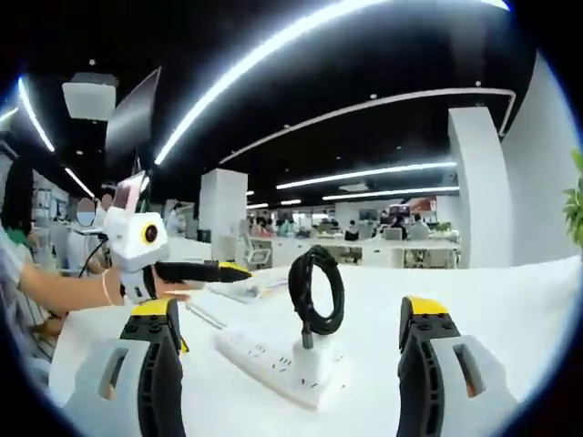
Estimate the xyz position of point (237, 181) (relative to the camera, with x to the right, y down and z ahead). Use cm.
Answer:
(-137.2, -93.2, 482.0)

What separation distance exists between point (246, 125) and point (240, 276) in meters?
3.49

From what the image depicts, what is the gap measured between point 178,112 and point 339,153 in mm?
3381

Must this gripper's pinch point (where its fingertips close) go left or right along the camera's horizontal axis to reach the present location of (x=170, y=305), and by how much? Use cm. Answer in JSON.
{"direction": "left", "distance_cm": 8.0}

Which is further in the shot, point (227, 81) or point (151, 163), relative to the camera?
point (151, 163)

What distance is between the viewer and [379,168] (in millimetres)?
4172

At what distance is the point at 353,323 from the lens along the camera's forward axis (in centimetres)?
34.1

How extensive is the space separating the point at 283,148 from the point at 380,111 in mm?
2254

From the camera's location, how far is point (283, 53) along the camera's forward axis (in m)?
1.64

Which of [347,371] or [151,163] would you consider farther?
[151,163]

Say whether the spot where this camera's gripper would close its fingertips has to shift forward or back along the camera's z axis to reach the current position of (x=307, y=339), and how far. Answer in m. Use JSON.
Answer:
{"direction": "forward", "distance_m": 0.025}

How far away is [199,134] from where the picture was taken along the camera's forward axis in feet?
10.95

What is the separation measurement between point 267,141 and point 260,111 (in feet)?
3.33

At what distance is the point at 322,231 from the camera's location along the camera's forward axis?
4498mm

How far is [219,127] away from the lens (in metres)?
3.18

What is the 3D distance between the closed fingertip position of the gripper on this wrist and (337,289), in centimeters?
10.7

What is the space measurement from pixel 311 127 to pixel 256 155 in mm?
1667

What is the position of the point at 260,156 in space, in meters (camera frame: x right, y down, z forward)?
(-0.700, -1.476, 4.433)

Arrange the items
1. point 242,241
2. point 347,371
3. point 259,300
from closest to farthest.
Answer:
1. point 347,371
2. point 259,300
3. point 242,241

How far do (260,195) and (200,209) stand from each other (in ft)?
6.20

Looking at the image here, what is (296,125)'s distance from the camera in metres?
3.10

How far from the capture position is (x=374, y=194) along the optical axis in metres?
4.92

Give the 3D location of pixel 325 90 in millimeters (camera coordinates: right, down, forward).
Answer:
(505, -1805, 2272)

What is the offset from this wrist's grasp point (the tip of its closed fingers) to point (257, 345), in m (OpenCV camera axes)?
(-0.058, 0.128, 0.100)

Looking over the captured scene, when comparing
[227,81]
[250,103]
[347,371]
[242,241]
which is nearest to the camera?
[347,371]

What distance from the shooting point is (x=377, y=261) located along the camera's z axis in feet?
6.98

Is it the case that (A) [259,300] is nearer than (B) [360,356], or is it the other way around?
(B) [360,356]
